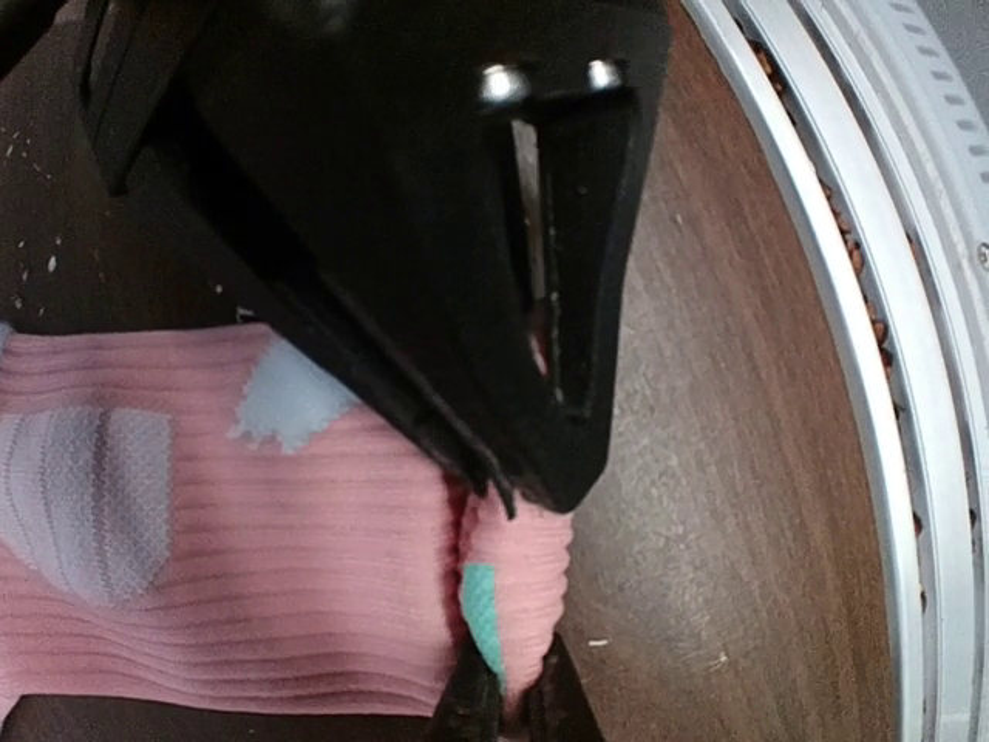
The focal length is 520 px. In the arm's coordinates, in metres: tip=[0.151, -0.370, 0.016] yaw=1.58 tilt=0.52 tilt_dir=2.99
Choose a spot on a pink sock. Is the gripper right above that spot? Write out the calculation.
Pink sock: at (224, 540)
Going straight down, the gripper lands at: (514, 656)
Offset right in the image ~ -0.059 m
Offset up in the image ~ 0.022 m
Image right, in the arm's axes = (cos(yaw), sin(yaw)) = (cos(1.58), sin(1.58)) = (-0.009, 1.000)
Image up, in the arm's axes = (-sin(yaw), cos(yaw)) = (-1.000, -0.009)
Move = offset right * image right + offset up * image up = -0.059 * (-0.009, 1.000) + 0.022 * (-1.000, -0.009) = (-0.021, -0.059) m
Goal = tip + move = (0.151, -0.370) + (-0.021, -0.059) = (0.130, -0.429) m
Distance to move = sqrt((-0.021)**2 + (-0.059)**2) = 0.063 m
Lined up (within 0.02 m)? 0.063 >= 0.02, so no
